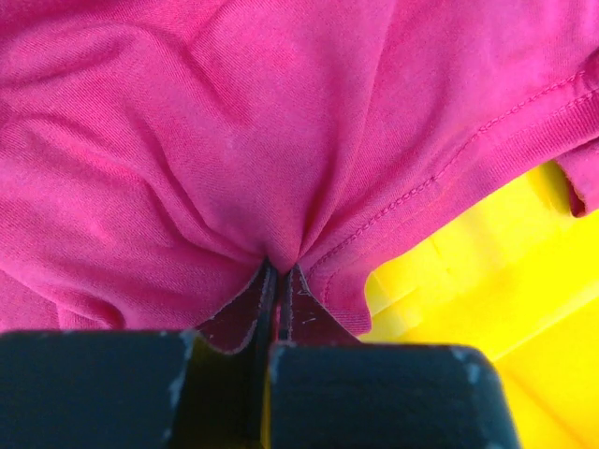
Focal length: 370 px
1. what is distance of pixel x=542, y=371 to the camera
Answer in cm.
Depth: 18.4 centimetres.
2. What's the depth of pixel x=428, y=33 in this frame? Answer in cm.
Roughly 12.8 centimetres from the viewpoint.
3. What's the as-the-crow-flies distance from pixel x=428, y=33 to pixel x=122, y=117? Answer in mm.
I get 110 millimetres.
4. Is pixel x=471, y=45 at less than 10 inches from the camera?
yes
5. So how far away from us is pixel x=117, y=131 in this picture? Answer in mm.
It's about 123 millimetres away.
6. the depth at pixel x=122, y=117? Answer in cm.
Pixel x=122, y=117 sits about 12.3 centimetres away.
